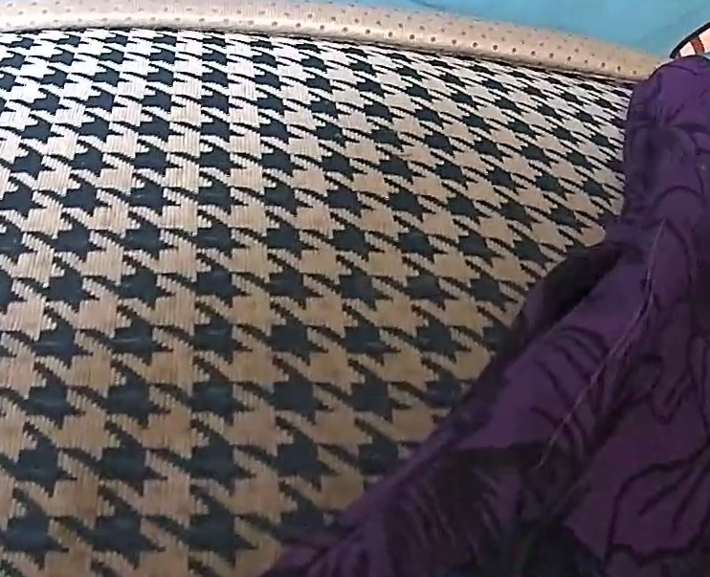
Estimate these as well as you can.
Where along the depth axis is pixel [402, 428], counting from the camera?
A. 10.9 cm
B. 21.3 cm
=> B
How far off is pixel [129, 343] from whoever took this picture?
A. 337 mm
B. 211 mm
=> B
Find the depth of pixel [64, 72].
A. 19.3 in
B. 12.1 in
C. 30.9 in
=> B
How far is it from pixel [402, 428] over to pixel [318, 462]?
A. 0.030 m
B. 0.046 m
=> A
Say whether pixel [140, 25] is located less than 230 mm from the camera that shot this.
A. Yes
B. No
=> B
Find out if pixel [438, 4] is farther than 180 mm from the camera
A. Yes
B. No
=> A
